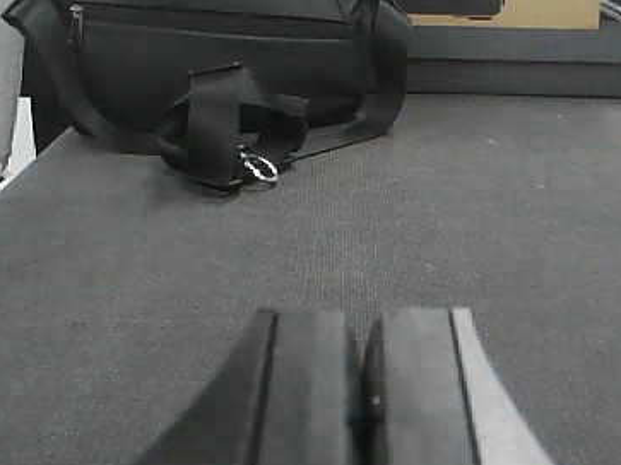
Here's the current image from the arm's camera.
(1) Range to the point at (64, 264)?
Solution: 21.3in
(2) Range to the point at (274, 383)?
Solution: 3.6in
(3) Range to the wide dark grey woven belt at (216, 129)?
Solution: 24.9in
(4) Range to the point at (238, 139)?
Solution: 27.1in
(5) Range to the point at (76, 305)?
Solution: 19.4in
